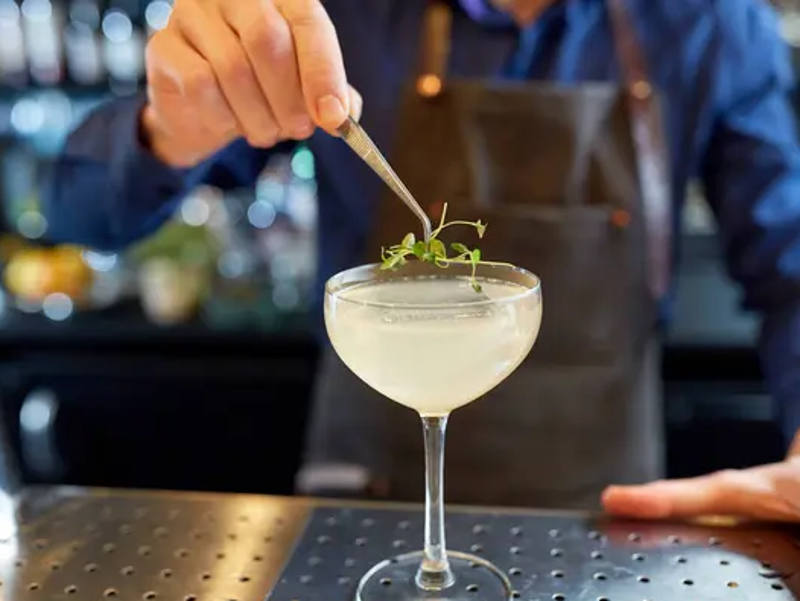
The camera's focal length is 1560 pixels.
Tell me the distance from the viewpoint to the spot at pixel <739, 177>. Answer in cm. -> 97.9 cm
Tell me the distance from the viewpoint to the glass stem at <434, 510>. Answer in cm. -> 68.9 cm
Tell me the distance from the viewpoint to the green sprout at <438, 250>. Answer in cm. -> 69.2 cm
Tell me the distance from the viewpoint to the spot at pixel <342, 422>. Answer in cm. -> 100.9 cm
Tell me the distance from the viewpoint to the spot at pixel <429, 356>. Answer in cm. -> 66.4 cm
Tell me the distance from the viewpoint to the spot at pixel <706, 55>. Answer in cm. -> 98.9 cm
